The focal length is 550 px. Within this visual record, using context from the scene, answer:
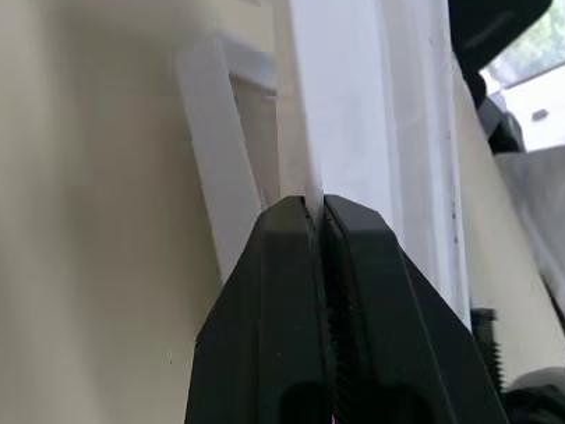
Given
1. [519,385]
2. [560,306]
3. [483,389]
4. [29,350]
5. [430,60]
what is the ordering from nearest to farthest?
[483,389]
[29,350]
[430,60]
[519,385]
[560,306]

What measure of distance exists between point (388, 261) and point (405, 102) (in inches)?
4.55

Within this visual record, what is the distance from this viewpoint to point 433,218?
18.9 centimetres

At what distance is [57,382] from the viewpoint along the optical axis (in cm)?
15.1

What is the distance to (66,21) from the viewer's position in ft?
0.629

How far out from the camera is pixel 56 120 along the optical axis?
17.5 centimetres

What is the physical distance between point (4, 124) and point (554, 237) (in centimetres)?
88.5

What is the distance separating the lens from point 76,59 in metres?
0.190

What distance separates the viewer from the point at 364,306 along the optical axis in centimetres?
6.8

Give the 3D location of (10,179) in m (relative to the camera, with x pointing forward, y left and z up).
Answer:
(0.157, 0.079, 0.009)

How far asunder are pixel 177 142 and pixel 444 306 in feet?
0.529

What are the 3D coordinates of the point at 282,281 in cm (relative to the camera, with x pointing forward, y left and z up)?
(6.9, 0.0, -0.8)

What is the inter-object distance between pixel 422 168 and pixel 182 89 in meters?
0.105

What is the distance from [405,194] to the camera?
186 mm

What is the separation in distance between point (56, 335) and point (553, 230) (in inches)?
34.51

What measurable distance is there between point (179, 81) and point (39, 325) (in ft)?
0.390

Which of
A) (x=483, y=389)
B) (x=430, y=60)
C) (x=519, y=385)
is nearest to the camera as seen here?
(x=483, y=389)

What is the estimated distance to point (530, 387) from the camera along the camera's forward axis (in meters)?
0.236

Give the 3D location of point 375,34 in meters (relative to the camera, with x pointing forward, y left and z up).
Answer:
(0.166, -0.029, 0.055)

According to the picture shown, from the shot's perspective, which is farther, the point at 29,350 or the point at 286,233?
the point at 29,350

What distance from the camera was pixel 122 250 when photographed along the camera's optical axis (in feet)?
0.592

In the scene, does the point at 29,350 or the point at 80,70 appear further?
the point at 80,70
